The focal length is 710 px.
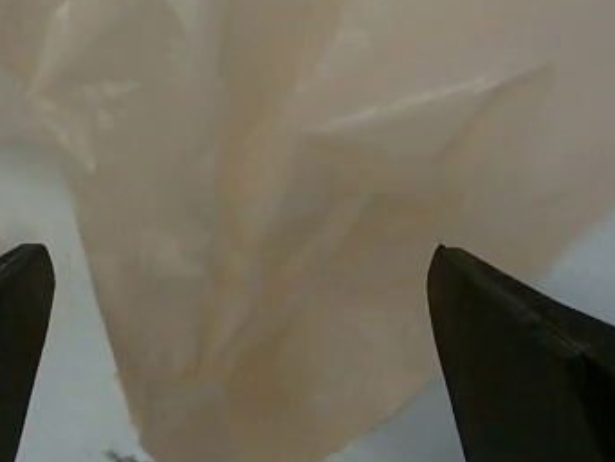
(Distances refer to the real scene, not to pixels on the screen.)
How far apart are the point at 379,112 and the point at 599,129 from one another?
0.204 feet

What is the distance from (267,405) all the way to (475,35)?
0.386ft

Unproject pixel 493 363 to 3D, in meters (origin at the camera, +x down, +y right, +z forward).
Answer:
(0.020, 0.029, 0.117)

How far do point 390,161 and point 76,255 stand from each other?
101mm

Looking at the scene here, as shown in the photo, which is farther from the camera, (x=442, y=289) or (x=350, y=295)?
(x=350, y=295)

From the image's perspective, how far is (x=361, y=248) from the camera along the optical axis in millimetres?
202

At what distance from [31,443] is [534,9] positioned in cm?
19.6

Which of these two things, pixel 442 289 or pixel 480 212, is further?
pixel 480 212

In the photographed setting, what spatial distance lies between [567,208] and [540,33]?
0.05 meters

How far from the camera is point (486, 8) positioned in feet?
0.64

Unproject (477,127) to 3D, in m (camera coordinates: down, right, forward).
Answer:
(-0.029, 0.046, 0.198)

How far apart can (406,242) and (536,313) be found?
9.7 centimetres

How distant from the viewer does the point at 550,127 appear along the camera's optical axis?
0.658 feet

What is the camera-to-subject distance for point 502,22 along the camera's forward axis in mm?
197

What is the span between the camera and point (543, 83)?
0.653ft

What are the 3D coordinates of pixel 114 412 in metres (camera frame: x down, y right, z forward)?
(0.055, -0.059, 0.217)

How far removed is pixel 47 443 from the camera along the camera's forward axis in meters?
0.22

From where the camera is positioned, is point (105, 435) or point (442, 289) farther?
point (105, 435)

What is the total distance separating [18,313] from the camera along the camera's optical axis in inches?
4.98

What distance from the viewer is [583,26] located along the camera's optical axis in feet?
0.65

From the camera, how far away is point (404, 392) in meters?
0.20
